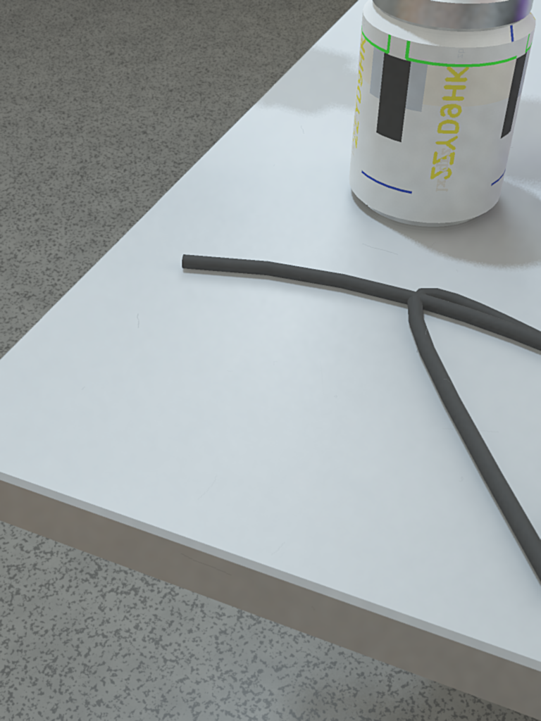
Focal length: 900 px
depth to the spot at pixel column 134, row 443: 34.3 cm.
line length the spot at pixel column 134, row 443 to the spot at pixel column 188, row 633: 84.5 cm.
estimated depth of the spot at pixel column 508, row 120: 43.6 cm.
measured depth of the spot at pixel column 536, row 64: 62.7 cm.
